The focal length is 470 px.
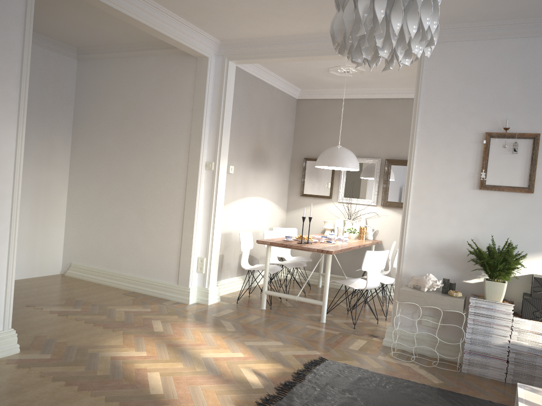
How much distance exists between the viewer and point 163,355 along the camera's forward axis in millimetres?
3438

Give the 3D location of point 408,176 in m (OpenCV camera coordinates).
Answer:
(1.21, -0.30, 4.12)

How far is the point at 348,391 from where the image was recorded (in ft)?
10.1

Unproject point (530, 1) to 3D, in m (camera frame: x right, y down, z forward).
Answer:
(1.85, -1.49, 3.34)

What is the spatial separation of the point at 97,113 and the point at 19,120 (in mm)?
2639

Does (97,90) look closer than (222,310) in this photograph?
No

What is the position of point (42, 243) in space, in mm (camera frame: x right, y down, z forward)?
(-2738, 396, 5627)

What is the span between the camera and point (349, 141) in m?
6.56

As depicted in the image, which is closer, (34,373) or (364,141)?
(34,373)

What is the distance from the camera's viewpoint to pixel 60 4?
4254mm

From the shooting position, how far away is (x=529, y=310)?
3.47 meters

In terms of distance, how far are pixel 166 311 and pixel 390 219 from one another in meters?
3.24

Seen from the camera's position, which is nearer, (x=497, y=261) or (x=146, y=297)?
(x=497, y=261)

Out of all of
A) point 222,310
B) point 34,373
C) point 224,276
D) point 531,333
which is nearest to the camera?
point 34,373

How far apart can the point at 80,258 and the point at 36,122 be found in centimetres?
169

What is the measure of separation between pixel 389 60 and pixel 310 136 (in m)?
5.18

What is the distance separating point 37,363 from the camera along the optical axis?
10.1 ft

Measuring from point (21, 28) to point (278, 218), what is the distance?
14.1ft

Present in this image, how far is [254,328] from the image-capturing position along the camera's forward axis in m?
4.34

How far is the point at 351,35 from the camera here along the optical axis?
1.50 m

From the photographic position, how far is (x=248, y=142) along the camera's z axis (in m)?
5.80

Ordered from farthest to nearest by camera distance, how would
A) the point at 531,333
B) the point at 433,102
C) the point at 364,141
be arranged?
1. the point at 364,141
2. the point at 433,102
3. the point at 531,333

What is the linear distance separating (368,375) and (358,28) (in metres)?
2.64
